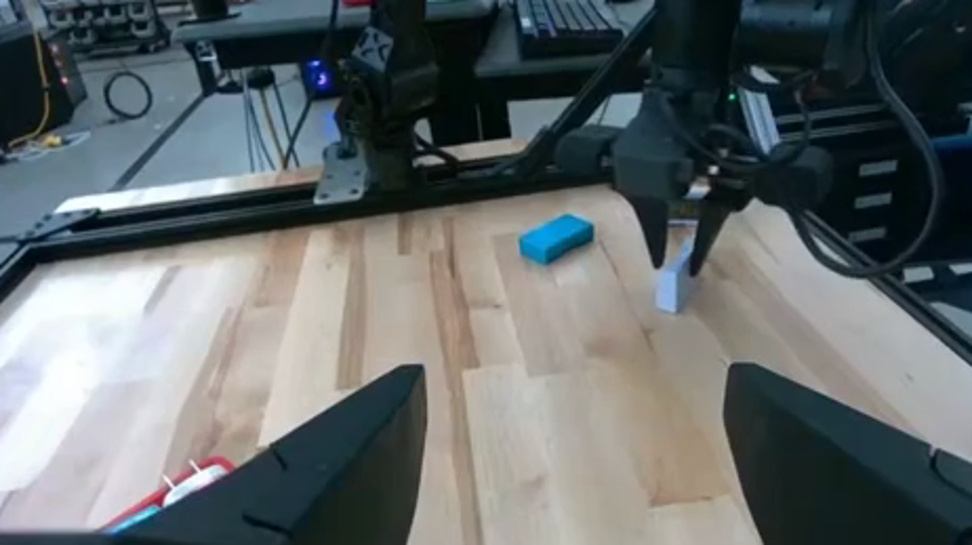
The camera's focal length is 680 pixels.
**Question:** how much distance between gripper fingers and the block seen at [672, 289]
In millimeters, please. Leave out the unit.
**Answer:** 399

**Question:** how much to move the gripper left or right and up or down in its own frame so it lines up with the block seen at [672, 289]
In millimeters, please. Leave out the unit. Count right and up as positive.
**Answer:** [100, -127]

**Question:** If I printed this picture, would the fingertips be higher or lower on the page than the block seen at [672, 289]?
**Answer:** lower

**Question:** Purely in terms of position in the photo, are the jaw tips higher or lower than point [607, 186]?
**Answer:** lower

